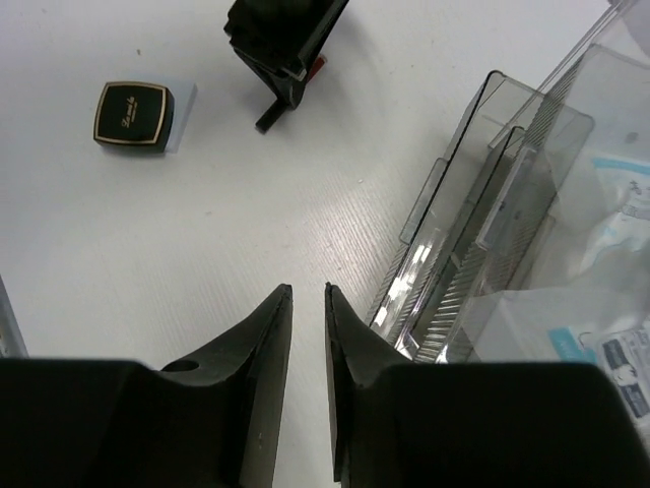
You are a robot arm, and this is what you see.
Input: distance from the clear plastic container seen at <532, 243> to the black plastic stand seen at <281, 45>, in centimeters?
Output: 23.5 cm.
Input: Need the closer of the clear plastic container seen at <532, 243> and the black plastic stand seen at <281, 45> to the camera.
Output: The clear plastic container.
